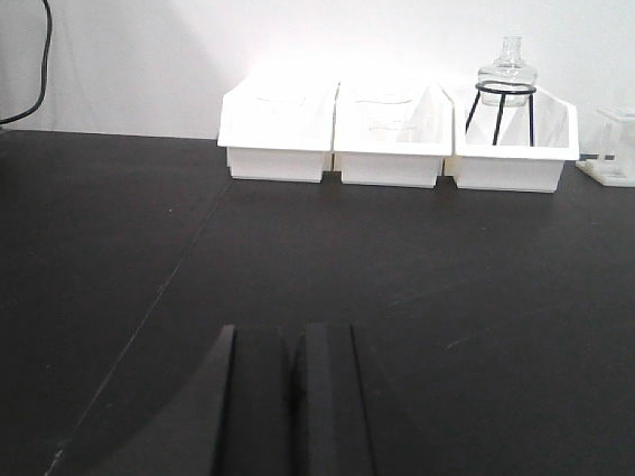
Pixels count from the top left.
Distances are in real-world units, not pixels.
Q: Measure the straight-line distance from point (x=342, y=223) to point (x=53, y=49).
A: About 64.1 cm.
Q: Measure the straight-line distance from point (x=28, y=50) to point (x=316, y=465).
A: About 106.4 cm.
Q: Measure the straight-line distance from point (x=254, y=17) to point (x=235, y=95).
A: About 18.4 cm.
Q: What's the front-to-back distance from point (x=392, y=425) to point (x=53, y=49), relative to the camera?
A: About 85.4 cm.
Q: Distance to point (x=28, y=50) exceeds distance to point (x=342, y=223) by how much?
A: About 28.5 cm.
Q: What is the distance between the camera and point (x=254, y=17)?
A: About 89.0 cm.
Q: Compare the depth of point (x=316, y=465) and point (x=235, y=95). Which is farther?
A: Point (x=235, y=95).
